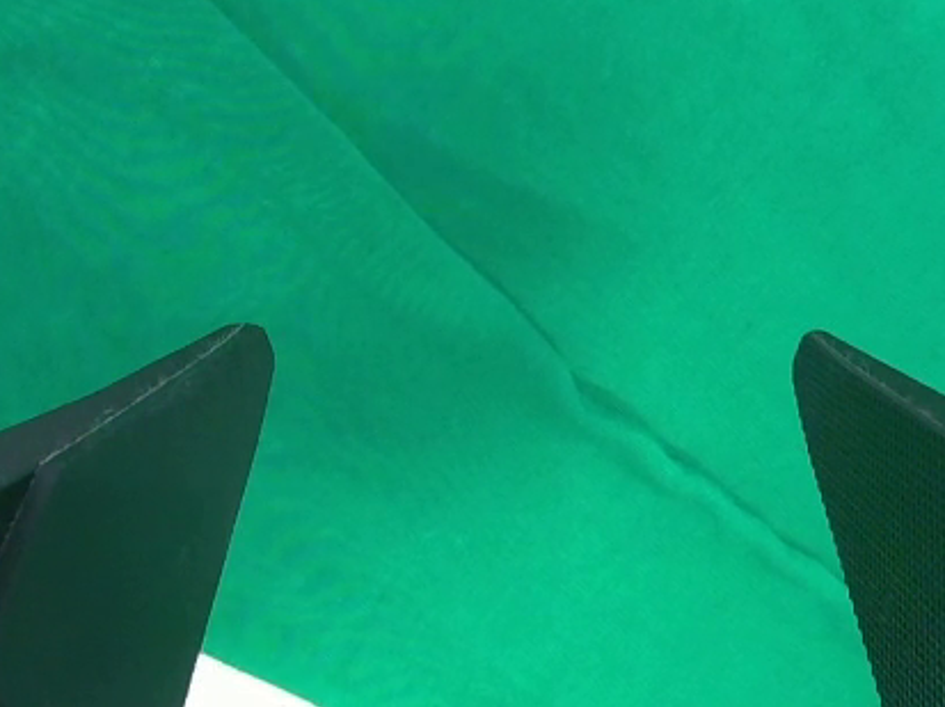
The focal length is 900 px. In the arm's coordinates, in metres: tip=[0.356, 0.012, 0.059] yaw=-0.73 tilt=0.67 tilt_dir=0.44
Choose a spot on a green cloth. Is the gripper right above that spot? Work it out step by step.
Green cloth: at (543, 49)
Where the gripper would land: (468, 275)
Gap right in the image: about 0.016 m
Gap up in the image: about 0.047 m
Image right, in the arm's axes = (cos(yaw), sin(yaw)) = (cos(-0.73), sin(-0.73)) = (0.745, -0.667)
Image up, in the arm's axes = (-sin(yaw), cos(yaw)) = (0.667, 0.745)
Move = gap right * image right + gap up * image up = 0.016 * (0.745, -0.667) + 0.047 * (0.667, 0.745) = (0.043, 0.024) m
New position = tip + move = (0.356, 0.012) + (0.043, 0.024) = (0.399, 0.036) m
Distance to move = sqrt(0.043^2 + 0.024^2) = 0.049 m
Lined up (within 0.02 m)? 0.049 >= 0.02, so no
